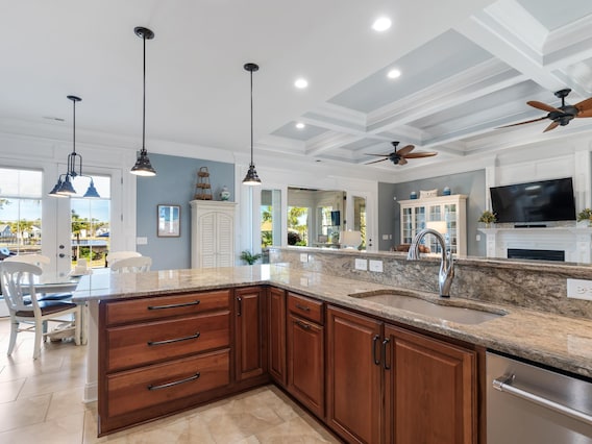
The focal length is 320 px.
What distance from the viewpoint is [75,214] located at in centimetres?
492

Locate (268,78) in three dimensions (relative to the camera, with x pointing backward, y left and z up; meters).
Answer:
(-3.23, 0.28, 1.45)

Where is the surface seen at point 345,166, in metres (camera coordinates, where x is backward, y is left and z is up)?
(-7.69, -1.20, 1.34)

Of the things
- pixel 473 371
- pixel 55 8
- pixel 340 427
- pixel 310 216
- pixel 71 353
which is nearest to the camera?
pixel 473 371

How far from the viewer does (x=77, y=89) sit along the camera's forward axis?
3.44 meters

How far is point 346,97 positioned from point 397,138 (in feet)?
5.92

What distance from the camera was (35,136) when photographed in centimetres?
466

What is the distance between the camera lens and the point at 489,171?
21.5 ft

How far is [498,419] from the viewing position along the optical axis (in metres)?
1.12

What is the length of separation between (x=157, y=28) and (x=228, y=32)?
1.74 feet

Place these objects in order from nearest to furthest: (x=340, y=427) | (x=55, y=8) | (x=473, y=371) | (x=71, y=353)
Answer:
1. (x=473, y=371)
2. (x=340, y=427)
3. (x=55, y=8)
4. (x=71, y=353)

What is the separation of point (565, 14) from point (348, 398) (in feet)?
11.4

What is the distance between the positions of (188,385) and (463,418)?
176 cm

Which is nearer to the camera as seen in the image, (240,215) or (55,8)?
(55,8)

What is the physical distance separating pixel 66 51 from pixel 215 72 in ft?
4.02

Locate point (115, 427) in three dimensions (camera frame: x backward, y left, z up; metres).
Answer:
(-2.02, 1.13, -1.29)

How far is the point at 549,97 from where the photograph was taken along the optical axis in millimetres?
4270

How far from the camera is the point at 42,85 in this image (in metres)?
3.39

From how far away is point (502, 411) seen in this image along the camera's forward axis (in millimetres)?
1108

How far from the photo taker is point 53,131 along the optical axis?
4712mm

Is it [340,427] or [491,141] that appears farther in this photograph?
[491,141]

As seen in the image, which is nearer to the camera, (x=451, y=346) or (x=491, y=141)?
(x=451, y=346)

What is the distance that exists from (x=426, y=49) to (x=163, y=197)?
441cm
